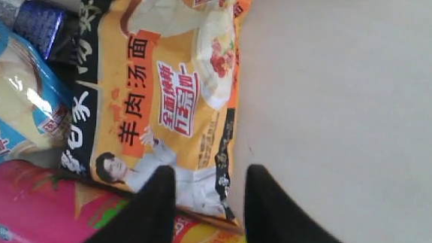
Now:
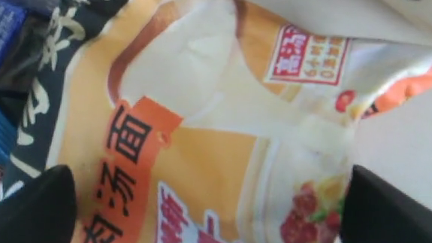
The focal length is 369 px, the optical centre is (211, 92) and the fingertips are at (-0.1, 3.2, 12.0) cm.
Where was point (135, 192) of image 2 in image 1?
[146, 73]
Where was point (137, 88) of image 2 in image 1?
[135, 27]
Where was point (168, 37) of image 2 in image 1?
[144, 3]
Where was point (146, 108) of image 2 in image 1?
[143, 34]
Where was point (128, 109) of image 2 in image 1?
[134, 36]
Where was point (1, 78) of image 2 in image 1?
[52, 53]
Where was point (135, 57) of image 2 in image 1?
[132, 13]
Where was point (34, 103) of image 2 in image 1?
[84, 50]
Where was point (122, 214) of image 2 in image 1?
[142, 87]
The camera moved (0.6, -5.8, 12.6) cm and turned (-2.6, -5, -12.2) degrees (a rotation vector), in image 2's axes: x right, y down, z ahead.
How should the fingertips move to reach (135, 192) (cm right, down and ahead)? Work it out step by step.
In image 1: (146, 73)
Lens distortion: small
Corrected for the turn = (146, 73) rotated by (2.6, 5, 12.2) degrees = (186, 47)
Shift in y = 47 - 192 = -145 px
Pixels from centre = 47 - 92 = -45 px
Depth = (focal length × move down - pixels from centre × move ahead) / shift = (369 × (-5.8) - (-45) × 12.6) / (-145) = (-2140.2 - (-567)) / (-145) = -1573.2 / (-145) = 10.8 cm
Right of the camera = (x - centre x) × depth / focal length = (135 - 211) × 10.8 / 369 = -2.2 cm
Down from the camera = (y - centre y) × depth / focal length = (192 - 92) × 10.8 / 369 = 2.9 cm
From the fingertips = (right, down, depth) - fingertips = (-2.2, 2.9, 10.8) - (-0.1, 3.2, 12.0) = (-2.1, -0.3, -1.2) cm
If I closed now, would that point be between the fingertips? maybe
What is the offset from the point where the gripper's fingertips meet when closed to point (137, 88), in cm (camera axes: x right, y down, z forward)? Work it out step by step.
In image 1: (135, 27)
Lens distortion: small
Corrected for the turn = (135, 27) rotated by (2.6, 5, 12.2) degrees = (184, -1)
Shift in y = -1 - 88 = -89 px
Pixels from centre = -1 - 92 = -93 px
Depth = (focal length × move down - pixels from centre × move ahead) / shift = (369 × (-5.8) - (-93) × 12.6) / (-89) = (-2140.2 - (-1171.8)) / (-89) = -968.4 / (-89) = 10.9 cm
Right of the camera = (x - centre x) × depth / focal length = (137 - 211) × 10.9 / 369 = -2.2 cm
Down from the camera = (y - centre y) × depth / focal length = (88 - 92) × 10.9 / 369 = -0.1 cm
From the fingertips = (right, down, depth) - fingertips = (-2.2, -0.1, 10.9) - (-0.1, 3.2, 12.0) = (-2.1, -3.3, -1.1) cm
If I closed now, would that point be between the fingertips? no
